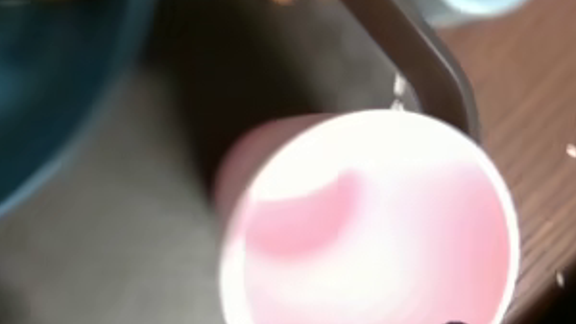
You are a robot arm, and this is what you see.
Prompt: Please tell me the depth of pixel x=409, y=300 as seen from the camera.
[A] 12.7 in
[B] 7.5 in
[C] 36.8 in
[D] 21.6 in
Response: B

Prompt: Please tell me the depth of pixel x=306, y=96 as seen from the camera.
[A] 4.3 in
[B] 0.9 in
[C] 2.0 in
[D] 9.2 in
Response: D

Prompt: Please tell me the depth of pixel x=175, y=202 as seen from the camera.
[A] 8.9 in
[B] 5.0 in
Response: A

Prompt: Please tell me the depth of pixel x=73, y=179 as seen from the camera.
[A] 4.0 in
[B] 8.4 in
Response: B

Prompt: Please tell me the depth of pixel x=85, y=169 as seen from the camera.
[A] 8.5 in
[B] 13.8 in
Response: A

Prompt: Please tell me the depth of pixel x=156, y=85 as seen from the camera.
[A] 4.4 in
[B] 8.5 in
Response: B

